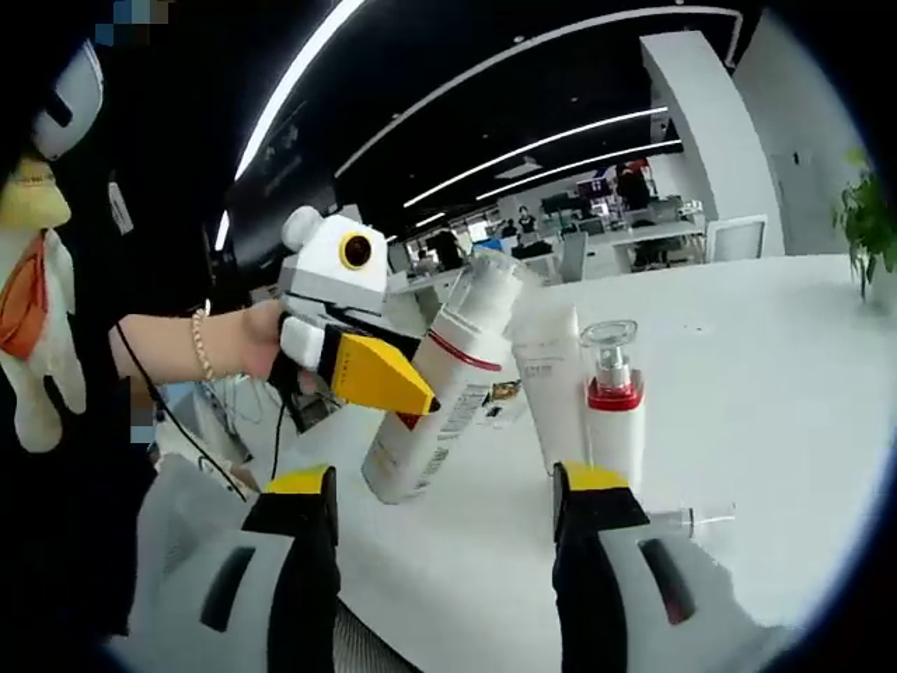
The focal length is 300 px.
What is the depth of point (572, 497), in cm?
7.6
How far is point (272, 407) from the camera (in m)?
1.659
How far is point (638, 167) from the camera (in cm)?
446.1
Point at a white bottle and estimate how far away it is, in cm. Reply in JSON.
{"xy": [466, 349], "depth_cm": 10.6}
